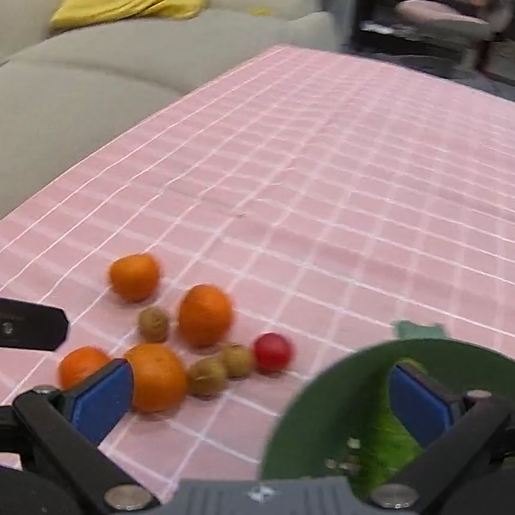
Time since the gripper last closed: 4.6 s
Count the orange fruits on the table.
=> Four
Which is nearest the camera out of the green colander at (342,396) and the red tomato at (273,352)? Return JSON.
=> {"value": "green colander"}
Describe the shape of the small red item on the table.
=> Round, like a ball
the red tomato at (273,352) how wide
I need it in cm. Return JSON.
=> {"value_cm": 3.0}
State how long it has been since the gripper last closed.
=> 4.6 s
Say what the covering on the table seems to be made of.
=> It seems to be made of fabric.
